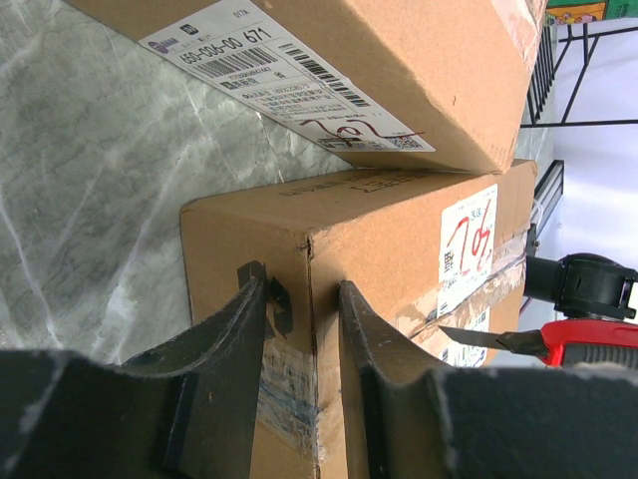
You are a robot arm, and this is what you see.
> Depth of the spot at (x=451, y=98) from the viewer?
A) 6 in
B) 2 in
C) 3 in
A
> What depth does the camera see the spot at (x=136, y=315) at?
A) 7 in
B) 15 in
A
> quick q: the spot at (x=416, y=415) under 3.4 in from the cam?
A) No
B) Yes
B
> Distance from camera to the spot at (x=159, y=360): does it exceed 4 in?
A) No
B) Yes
A
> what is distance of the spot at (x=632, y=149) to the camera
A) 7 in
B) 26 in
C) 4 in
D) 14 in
B
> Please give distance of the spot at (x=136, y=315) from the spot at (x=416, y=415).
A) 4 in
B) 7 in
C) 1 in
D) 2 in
B
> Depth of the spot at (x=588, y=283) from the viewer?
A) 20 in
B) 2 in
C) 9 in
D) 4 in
A
